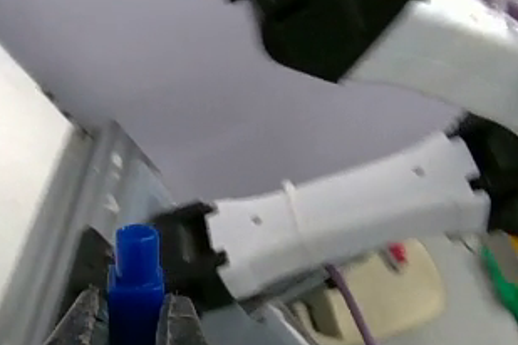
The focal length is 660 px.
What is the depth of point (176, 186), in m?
0.854
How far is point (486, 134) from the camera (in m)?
0.446
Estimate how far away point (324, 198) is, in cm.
47.7
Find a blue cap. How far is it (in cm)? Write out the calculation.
Position in the image: (136, 278)
Edge pixels: (108, 304), (161, 304)
Span in pixels = 161 - 108 = 53 px
Physical span ≈ 1.1 cm
Depth = focal length * physical span / span in pixels = 660 * 1.1 / 53 = 13.7 cm
